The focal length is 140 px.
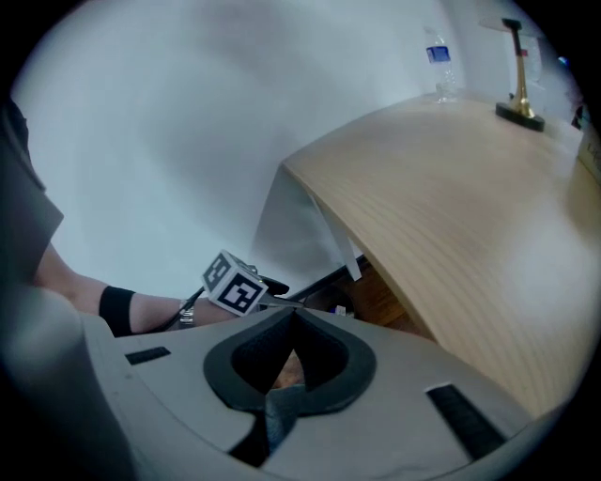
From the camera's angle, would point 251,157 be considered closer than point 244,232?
Yes

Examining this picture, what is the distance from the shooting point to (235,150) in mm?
312

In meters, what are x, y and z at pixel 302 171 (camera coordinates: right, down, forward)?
(0.009, -0.130, 0.258)

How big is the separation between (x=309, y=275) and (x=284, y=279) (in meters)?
0.145

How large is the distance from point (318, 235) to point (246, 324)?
52.6 centimetres

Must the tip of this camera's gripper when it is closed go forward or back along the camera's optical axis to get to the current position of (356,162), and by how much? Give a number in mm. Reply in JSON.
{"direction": "forward", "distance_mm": 84}

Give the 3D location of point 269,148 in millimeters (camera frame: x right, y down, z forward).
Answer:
(-74, -238, 334)

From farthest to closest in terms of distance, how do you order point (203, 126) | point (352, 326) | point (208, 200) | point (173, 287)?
point (173, 287) > point (208, 200) > point (203, 126) > point (352, 326)

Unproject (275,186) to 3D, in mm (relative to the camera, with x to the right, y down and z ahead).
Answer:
(-66, -156, 404)

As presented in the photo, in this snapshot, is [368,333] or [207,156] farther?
[207,156]

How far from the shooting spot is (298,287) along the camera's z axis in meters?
0.809

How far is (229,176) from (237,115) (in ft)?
0.519

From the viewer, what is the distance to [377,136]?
209 millimetres

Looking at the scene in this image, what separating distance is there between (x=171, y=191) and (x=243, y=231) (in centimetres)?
25.7

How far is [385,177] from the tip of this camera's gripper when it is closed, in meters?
0.171

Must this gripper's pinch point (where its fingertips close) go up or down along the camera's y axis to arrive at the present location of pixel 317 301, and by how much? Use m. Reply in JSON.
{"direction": "down", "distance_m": 0.339}

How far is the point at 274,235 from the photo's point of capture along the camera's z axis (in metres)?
0.516

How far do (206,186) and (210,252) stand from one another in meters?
0.247

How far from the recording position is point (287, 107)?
0.918 feet

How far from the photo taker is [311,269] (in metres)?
0.729

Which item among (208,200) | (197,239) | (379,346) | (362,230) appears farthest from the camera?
(197,239)

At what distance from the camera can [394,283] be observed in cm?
8.7

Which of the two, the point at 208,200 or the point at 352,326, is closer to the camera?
the point at 352,326

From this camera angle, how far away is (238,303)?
0.199 metres

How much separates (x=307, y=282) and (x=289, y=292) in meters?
0.128

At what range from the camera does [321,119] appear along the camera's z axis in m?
0.316

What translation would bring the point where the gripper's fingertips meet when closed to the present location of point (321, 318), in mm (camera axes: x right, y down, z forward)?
(23, 1, -18)
